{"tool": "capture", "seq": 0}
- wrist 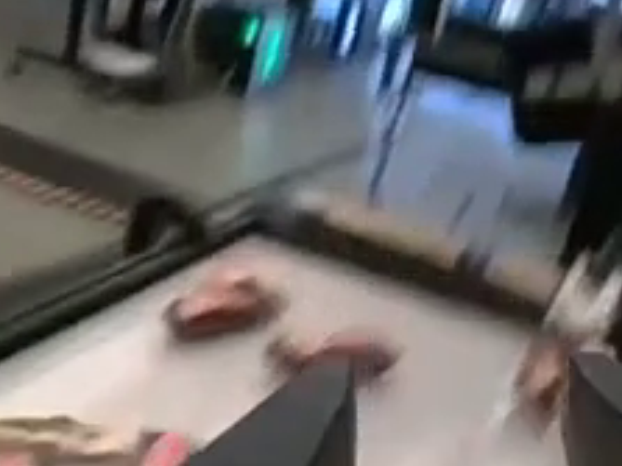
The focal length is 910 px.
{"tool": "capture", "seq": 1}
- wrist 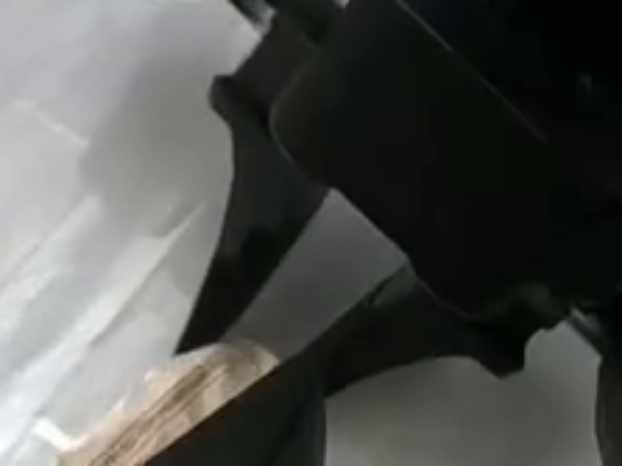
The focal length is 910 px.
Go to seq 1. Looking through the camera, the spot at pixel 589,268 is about 14.2 cm away.
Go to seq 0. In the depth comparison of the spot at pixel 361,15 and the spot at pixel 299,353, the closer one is the spot at pixel 299,353.
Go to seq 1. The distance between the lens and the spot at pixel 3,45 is 25.5 cm.
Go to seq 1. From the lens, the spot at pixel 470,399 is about 24.8 cm away.
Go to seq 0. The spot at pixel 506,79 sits 42.4 cm from the camera.
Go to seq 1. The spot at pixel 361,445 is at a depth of 23.8 cm.
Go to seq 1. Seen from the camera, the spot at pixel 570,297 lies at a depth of 14.7 cm.
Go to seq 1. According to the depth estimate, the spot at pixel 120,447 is 20.5 cm from the camera.
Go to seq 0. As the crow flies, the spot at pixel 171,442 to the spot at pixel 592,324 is 40.8 cm.
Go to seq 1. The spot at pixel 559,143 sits 13.4 cm from the camera.
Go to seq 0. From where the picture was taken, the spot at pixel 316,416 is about 8.6 cm away.
